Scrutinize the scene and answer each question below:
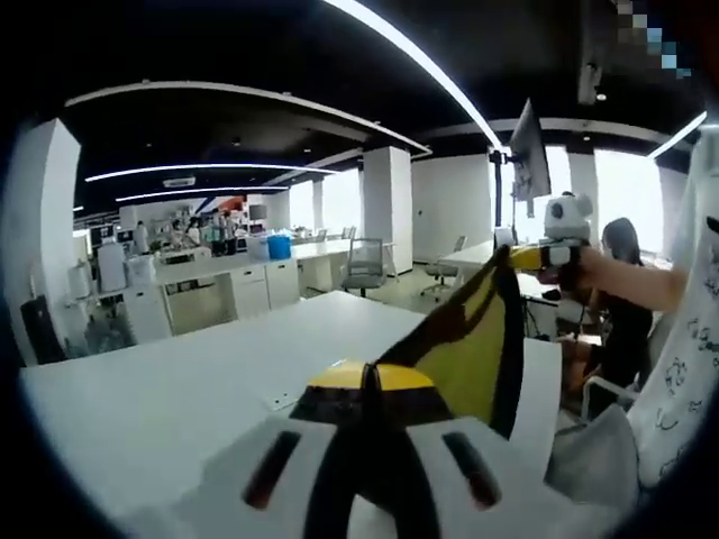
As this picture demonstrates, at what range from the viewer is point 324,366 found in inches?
25.73

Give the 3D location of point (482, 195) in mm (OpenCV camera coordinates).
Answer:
(2477, -1442, 4589)

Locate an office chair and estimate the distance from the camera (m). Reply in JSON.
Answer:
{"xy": [363, 265], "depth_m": 3.184}

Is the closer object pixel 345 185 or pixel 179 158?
pixel 179 158

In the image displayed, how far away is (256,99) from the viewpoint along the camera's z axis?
227.4cm

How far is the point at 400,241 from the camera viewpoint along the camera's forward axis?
4.85 metres

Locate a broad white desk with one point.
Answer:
(167, 404)

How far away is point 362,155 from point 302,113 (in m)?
2.52

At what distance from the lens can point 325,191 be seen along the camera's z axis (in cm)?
651.5

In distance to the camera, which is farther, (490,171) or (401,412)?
(490,171)

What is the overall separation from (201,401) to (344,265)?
293.0 centimetres

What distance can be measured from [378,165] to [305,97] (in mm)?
2459

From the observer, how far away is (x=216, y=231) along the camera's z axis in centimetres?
506.3

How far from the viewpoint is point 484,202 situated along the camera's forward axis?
4.57 m

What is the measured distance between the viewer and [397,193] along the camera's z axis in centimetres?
468.6

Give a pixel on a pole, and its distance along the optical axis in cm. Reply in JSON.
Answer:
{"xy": [498, 202], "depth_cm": 93.2}

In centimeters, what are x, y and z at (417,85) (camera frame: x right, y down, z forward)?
(65.7, -238.4, 249.6)

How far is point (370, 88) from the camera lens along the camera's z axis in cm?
255.0

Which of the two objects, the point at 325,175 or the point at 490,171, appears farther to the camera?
the point at 325,175

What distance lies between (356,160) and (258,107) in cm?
347.4
